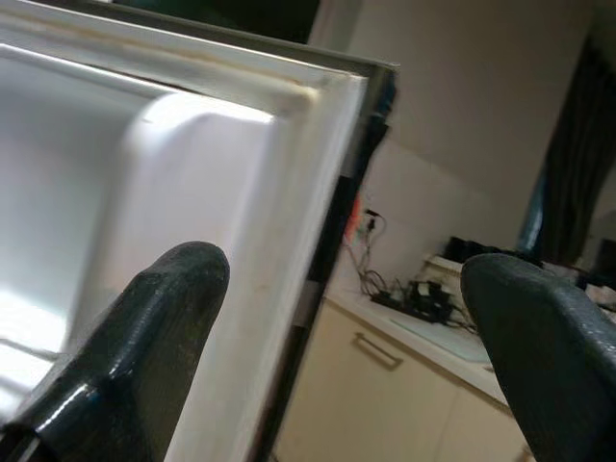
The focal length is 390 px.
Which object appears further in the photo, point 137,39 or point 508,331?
point 137,39

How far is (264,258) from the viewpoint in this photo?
6.75 inches

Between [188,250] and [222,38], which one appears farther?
[222,38]

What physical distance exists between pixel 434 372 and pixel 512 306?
109.6cm

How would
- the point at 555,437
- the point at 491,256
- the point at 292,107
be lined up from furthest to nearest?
the point at 292,107 > the point at 491,256 > the point at 555,437

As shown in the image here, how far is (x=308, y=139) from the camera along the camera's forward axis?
16.7cm

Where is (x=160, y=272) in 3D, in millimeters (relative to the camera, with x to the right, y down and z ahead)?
(-29, 8, 76)

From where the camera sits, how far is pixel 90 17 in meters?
0.18

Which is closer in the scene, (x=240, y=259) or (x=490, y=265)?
(x=490, y=265)

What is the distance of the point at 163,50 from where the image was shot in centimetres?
18.1

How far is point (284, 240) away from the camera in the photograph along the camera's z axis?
0.553 feet

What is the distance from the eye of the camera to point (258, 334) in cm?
17.2

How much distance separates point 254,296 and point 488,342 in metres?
0.11

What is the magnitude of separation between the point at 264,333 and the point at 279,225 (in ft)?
0.16

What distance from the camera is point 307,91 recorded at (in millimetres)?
167

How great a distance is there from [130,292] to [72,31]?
18.5 cm

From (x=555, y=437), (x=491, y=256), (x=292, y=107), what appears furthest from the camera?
(x=292, y=107)

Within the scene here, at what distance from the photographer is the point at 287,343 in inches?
7.03

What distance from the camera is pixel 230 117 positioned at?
0.17 metres

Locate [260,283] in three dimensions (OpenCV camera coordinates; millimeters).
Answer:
(-22, 23, 172)

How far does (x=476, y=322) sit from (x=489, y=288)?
11mm

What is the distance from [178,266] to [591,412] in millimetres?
75

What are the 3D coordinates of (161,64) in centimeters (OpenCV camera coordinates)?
(-7.1, -7.9, 18.5)
